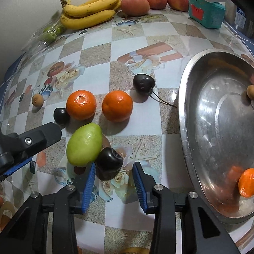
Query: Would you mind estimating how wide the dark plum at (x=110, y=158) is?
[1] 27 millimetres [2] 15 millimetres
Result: 1
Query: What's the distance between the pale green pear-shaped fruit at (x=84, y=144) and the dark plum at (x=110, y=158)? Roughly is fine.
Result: 31 millimetres
